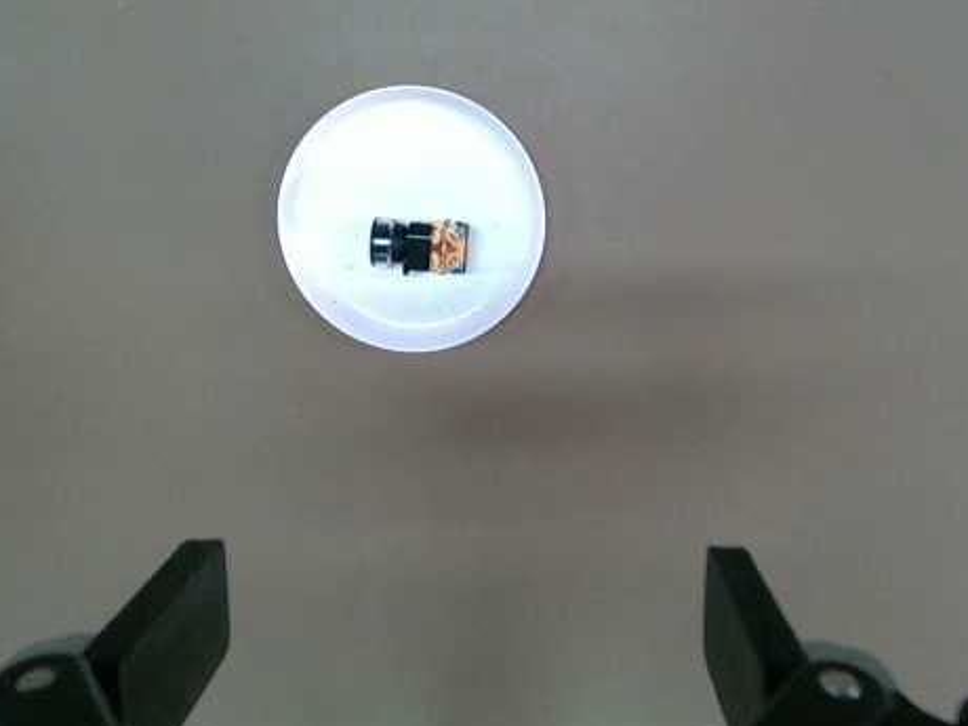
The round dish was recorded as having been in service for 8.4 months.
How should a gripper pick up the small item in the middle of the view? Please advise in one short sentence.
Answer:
Grasp it gently across its narrower sides and lift it straight up.
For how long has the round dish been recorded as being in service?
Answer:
8.4 months
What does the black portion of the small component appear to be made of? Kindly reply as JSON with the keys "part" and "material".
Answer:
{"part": "black portion of the small component", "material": "plastic"}
how should the end effector move to reach the switch at (411, 245), relative to itself
Answer:
6 centimetres left, 3 centimetres up, 40 centimetres forward.
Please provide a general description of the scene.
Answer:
A round, pale dish rests on a plain brownish-grey surface, with a small black and orange component lying inside it. Two dark gripper fingers are visible at the lower left and lower right of the view. The rest of the surface appears empty, apart from some soft shadows.
